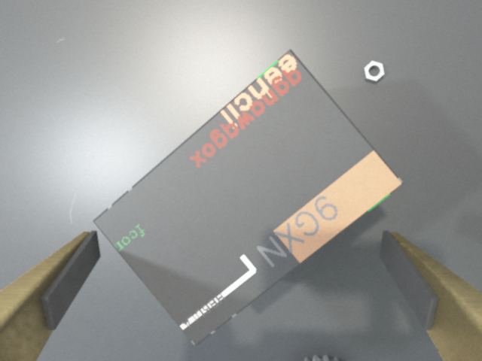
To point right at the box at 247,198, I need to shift 0.003 meters right and 0.022 meters up.
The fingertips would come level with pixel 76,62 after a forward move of 0.117 meters.
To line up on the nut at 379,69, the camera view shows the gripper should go up.
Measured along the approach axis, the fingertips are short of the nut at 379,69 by 0.093 meters.
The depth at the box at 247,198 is 0.131 meters.
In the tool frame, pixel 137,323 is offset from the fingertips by 0.065 meters left, 0.095 meters down and 0.064 meters forward.
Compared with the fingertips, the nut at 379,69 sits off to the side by 0.077 meters right.
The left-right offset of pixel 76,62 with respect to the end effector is 0.100 meters left.
